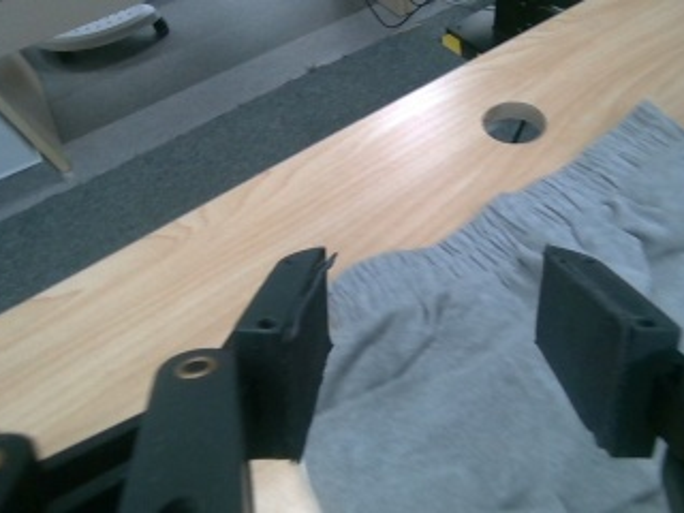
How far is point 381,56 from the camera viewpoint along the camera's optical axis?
1.429 metres

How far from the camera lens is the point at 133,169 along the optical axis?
4.345 feet

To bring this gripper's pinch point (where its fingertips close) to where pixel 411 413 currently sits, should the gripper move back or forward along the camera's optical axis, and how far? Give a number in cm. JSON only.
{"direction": "forward", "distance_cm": 11.5}

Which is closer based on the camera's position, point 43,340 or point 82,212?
point 43,340

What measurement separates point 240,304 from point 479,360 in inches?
6.10

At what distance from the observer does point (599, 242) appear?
0.825 ft

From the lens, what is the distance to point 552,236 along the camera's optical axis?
263mm

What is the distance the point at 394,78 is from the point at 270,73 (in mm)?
392

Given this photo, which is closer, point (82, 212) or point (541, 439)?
point (541, 439)

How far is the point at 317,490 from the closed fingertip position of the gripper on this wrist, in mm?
152

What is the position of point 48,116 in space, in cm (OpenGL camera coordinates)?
(-87.3, 41.9, -147.2)

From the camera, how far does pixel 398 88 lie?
133.1 centimetres

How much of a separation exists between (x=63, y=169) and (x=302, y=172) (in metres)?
1.237

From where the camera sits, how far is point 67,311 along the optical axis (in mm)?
328

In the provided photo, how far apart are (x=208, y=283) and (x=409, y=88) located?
1157 millimetres

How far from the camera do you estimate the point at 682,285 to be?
0.243 metres

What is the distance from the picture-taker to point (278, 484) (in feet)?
0.788

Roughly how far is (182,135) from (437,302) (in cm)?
128.0

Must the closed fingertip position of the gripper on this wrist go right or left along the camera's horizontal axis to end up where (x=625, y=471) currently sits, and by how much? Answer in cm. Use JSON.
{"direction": "right", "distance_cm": 10.2}

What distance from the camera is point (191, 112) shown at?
1.426 m

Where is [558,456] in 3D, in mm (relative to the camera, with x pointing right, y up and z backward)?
(99, -92, -203)

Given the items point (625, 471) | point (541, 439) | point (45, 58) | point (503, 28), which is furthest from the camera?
point (45, 58)

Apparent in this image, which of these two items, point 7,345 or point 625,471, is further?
point 7,345

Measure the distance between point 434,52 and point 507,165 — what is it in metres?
1.219

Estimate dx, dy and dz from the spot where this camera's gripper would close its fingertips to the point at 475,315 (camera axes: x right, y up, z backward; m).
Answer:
(0.051, -0.024, -0.131)

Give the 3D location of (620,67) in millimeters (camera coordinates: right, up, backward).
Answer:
(236, 160, -369)

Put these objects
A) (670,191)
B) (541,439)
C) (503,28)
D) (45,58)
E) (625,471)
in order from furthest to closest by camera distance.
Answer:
1. (45,58)
2. (503,28)
3. (670,191)
4. (541,439)
5. (625,471)
